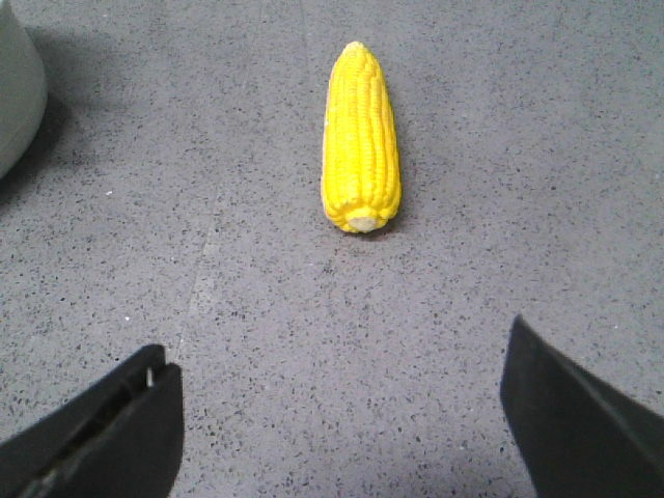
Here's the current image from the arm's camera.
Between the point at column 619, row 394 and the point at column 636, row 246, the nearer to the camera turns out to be the point at column 619, row 394.
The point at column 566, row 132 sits 38.8 cm from the camera.
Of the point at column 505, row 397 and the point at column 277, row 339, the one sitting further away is the point at column 277, row 339.
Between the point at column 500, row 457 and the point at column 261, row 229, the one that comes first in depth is the point at column 500, row 457.
